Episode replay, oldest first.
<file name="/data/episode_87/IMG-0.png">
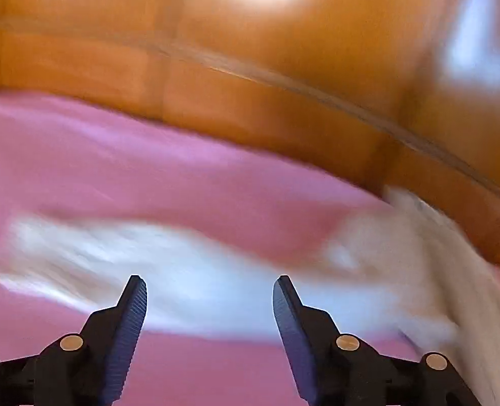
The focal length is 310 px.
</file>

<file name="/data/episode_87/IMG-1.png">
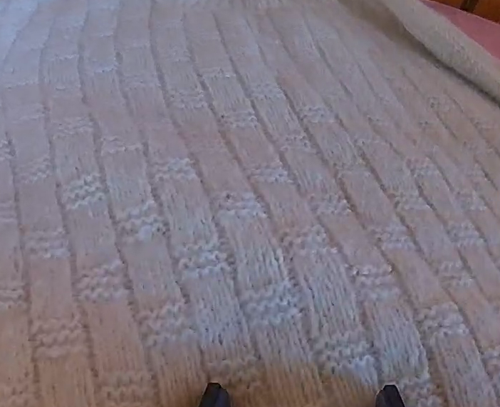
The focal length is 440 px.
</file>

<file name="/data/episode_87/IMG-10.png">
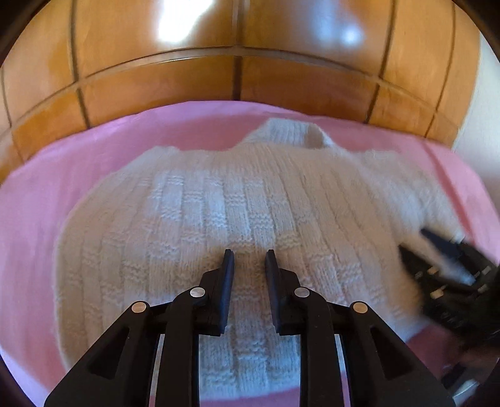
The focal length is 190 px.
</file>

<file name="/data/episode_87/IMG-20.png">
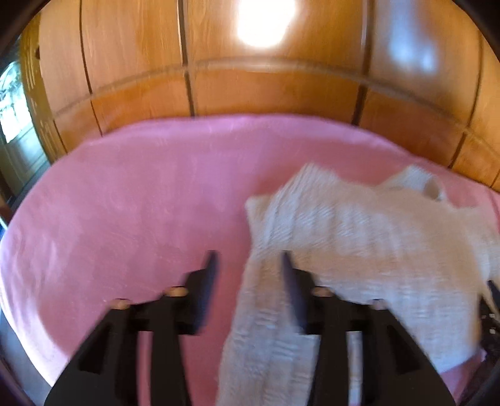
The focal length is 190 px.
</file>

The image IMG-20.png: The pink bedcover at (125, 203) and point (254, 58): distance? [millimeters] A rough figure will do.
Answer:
361
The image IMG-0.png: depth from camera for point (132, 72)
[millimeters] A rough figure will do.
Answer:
449
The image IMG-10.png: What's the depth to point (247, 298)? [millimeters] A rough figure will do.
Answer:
102
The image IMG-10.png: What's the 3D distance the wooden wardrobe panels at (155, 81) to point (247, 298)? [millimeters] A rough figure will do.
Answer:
423
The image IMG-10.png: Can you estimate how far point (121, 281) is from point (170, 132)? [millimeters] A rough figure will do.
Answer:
245
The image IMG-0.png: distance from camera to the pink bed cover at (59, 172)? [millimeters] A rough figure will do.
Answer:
313
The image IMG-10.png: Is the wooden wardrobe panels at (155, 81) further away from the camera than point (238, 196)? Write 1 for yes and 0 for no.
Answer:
1
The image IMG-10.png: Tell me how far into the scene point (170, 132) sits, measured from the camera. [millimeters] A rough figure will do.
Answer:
273
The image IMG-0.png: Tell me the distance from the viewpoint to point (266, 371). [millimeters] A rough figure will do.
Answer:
228
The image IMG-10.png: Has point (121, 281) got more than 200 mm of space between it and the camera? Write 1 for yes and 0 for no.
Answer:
0
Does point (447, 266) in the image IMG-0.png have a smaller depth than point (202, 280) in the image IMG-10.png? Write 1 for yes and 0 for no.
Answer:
0
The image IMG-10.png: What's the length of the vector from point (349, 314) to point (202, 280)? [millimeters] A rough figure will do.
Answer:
69
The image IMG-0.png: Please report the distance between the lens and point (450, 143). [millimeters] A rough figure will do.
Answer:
478
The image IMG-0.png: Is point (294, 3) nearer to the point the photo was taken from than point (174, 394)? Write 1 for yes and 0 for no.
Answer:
0
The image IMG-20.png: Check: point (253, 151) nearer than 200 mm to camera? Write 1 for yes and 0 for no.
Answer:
0
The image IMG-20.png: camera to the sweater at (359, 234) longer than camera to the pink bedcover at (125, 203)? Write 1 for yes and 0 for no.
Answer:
0
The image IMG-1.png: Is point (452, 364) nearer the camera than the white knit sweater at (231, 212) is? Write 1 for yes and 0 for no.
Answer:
1
